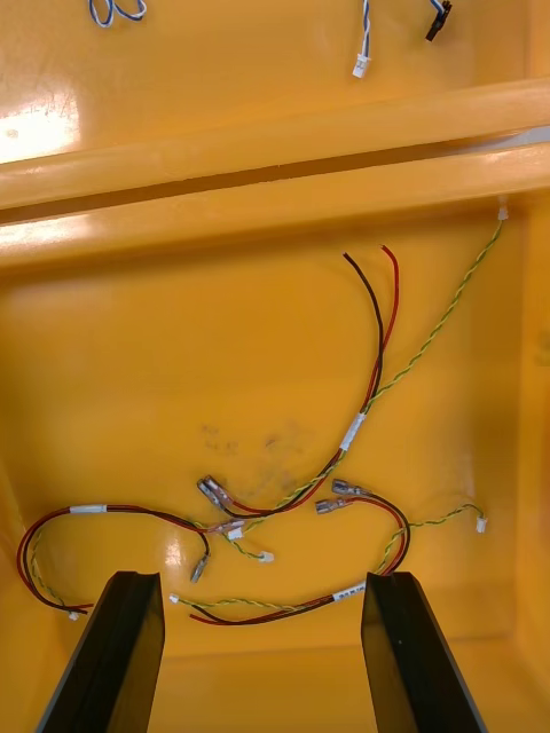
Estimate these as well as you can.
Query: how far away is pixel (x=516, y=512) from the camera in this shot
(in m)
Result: 0.26 m.
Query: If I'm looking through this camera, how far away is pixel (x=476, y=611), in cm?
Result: 29 cm.
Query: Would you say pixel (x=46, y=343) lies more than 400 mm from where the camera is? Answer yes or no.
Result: No.
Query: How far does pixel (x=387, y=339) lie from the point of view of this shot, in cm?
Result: 24 cm.
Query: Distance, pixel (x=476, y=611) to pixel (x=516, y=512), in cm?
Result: 8 cm.
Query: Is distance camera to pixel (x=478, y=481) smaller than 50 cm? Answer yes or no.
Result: Yes.
